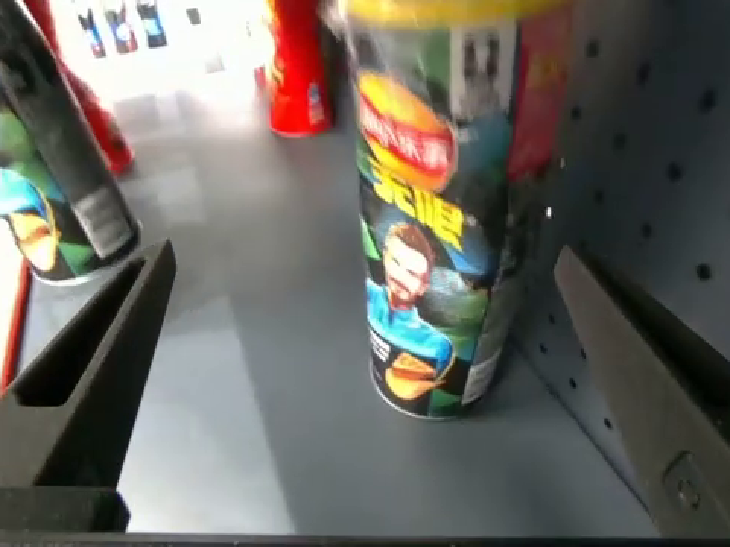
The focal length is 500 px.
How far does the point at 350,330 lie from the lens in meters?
0.331

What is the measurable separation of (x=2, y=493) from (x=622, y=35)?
0.721 feet

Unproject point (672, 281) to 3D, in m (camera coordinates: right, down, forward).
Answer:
(0.117, 0.003, 0.196)

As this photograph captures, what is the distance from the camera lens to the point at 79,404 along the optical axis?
0.238ft

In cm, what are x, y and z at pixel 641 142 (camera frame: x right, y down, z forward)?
(10.3, -4.9, 19.1)

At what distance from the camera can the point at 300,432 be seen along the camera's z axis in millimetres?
280

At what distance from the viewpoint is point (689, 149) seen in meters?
0.174

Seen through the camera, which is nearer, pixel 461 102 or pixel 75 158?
pixel 461 102

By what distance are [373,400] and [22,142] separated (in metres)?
0.230

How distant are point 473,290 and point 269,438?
15.0 cm

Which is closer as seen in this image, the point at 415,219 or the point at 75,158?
the point at 415,219

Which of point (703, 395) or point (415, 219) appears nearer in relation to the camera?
point (703, 395)

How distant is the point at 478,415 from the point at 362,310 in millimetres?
105

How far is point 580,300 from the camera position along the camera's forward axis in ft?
0.376

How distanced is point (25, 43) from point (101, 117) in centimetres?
23.9

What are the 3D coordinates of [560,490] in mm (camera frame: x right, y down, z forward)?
(97, 108, 252)

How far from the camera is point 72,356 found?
8.3cm

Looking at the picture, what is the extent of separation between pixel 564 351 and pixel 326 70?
330 millimetres

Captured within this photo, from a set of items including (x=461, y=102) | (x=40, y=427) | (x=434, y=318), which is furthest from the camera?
(x=434, y=318)

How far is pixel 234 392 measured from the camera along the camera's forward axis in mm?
297

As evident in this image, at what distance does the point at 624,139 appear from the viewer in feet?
0.647

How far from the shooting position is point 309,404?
0.293m

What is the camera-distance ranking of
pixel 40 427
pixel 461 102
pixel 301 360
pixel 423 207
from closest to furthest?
pixel 40 427 → pixel 461 102 → pixel 423 207 → pixel 301 360
